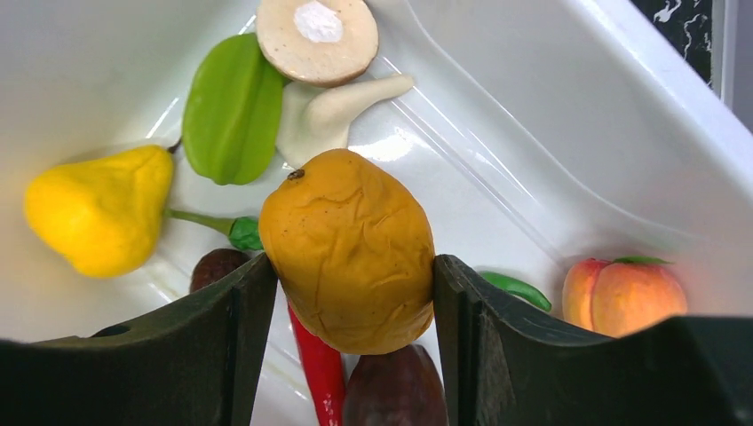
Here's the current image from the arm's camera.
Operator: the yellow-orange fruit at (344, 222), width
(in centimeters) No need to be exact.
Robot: Just about 6 centimeters.
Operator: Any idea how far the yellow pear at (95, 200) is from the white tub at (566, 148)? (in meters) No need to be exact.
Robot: It comes to 0.28 meters.
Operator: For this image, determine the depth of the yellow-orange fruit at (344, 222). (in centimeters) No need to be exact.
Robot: It's 12 centimeters away.
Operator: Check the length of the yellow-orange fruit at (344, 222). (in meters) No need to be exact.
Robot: Best guess, 0.08 meters.
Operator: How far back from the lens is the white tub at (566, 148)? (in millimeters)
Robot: Roughly 236 millimeters.
